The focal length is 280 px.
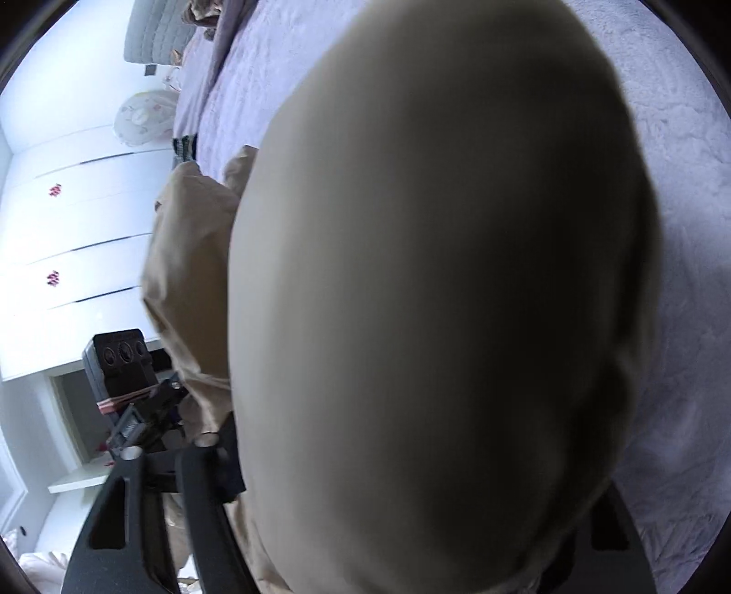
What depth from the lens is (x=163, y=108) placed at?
1289 millimetres

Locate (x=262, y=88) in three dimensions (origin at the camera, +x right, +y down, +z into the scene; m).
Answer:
(-0.118, -0.267, 0.244)

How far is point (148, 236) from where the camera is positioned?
1.537 meters

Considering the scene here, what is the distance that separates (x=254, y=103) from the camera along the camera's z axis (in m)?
0.265

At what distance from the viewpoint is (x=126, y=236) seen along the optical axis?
1.422m

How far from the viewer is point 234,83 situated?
32.9cm

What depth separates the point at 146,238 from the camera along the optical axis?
1529mm

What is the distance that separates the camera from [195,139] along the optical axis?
63.0cm

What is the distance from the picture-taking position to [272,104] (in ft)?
0.749

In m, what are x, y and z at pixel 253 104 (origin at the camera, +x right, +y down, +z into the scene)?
(-0.135, -0.259, 0.266)

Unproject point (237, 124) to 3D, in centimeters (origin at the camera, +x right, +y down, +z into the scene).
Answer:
(-17.8, -26.9, 31.4)

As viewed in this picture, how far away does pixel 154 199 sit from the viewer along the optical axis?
62.21 inches
